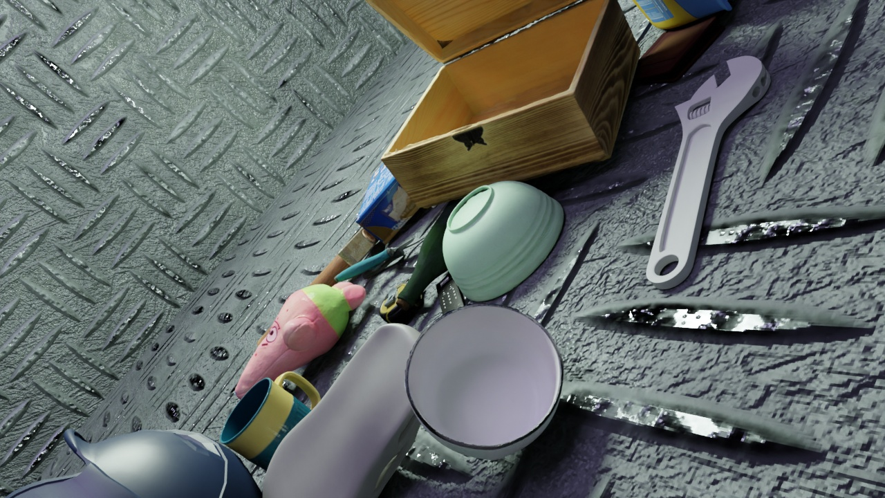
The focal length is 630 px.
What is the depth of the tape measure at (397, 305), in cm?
82.3
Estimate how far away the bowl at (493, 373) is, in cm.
48.3
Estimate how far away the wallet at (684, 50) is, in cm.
76.5
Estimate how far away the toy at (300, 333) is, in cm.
93.7
